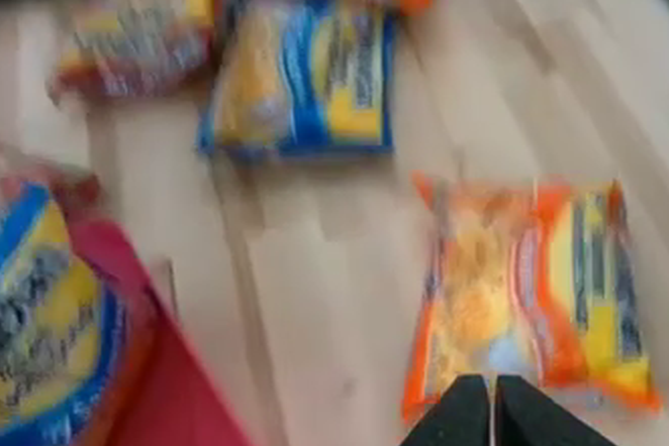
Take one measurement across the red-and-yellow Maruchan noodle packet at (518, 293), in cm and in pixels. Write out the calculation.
Real size ≈ 10.0 cm
Edges: (425, 298), (633, 287)
Size in pixels = √((633 − 425)² + (298 − 287)²) = 208 px
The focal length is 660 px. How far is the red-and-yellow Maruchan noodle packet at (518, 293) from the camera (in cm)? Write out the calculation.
Distance from the camera = focal length × real size / size in pixels = 660 × 10.0 / 208 = 31.7 cm
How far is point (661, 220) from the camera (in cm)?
37.6
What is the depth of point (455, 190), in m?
0.349
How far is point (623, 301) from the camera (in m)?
0.307
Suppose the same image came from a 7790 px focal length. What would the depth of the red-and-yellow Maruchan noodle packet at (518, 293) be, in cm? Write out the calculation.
Distance from the camera = focal length × real size / size in pixels = 7790 × 10.0 / 208 = 374.5 cm
